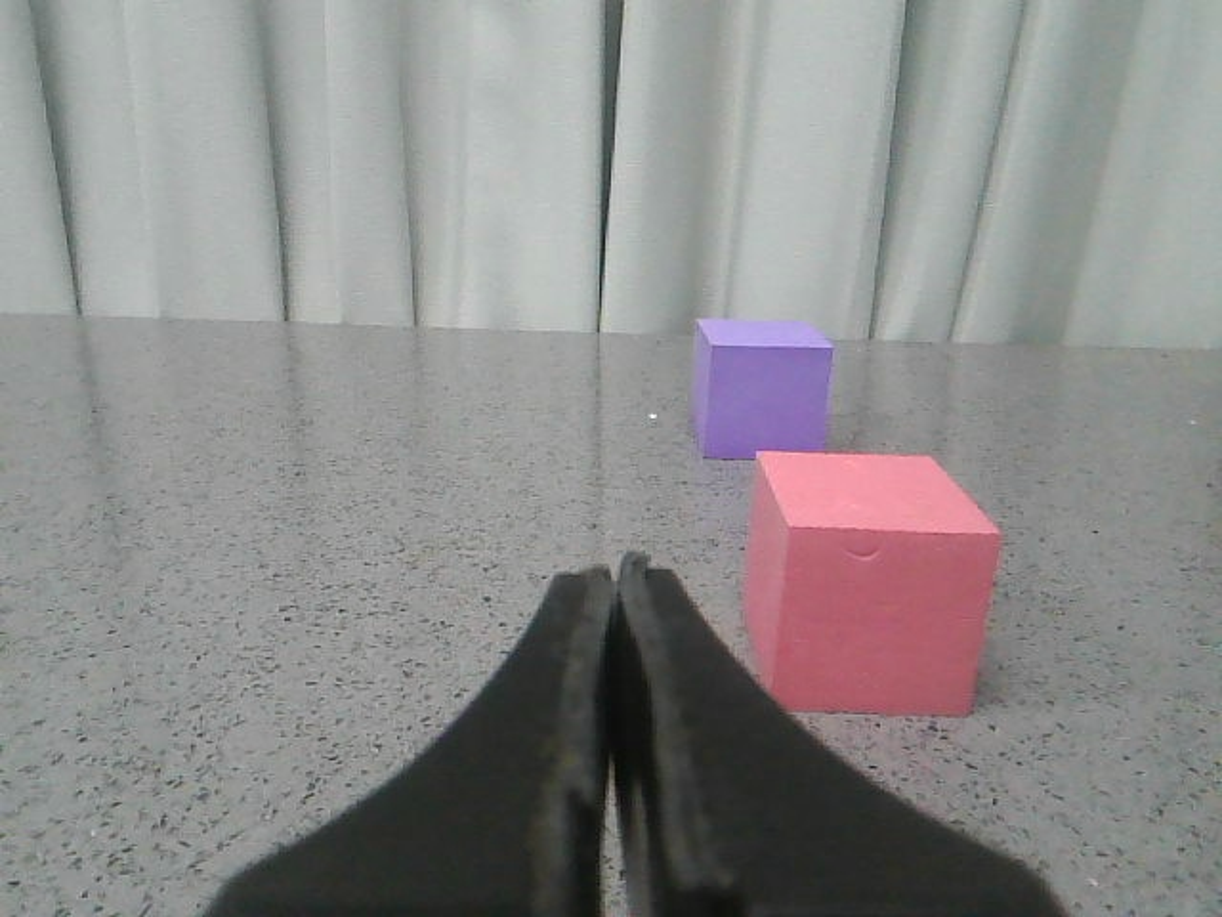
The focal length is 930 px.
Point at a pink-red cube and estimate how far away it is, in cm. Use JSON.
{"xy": [871, 553], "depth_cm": 26.1}
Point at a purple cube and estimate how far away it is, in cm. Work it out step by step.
Location: (760, 373)
Opposite edges: (694, 387), (828, 391)
Size in pixels = sqrt((828 - 694)^2 + (391 - 387)^2) = 134 px
Physical size: about 6.7 cm
Depth = focal length * physical size / size in pixels = 930 * 6.7 / 134 = 46.5 cm
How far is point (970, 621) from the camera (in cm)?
26.8
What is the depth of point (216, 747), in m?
0.254
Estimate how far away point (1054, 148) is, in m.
0.693
